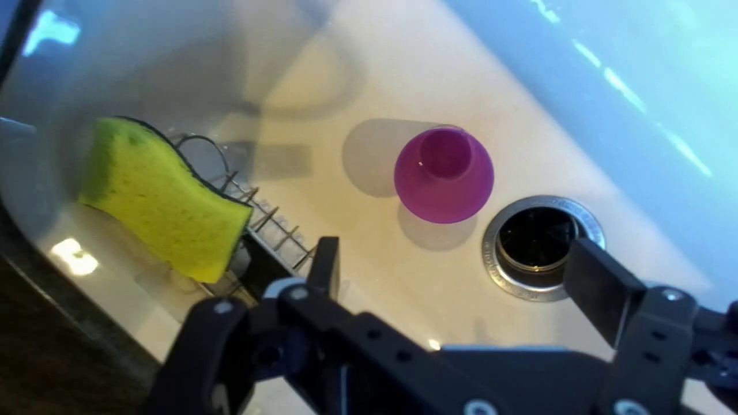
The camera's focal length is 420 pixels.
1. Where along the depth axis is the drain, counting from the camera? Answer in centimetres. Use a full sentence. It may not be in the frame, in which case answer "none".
In this image, the depth of the drain is roughly 42.3 centimetres.
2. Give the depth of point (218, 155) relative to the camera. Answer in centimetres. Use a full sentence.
The distance from the camera to point (218, 155) is 46.3 centimetres.
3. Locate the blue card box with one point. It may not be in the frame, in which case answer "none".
none
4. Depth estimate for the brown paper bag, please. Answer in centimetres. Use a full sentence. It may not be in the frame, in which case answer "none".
none
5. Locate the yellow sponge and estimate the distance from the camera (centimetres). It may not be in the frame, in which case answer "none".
(167, 199), 28.9 centimetres
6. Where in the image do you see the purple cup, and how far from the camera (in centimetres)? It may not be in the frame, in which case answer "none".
(443, 175), 41.0 centimetres
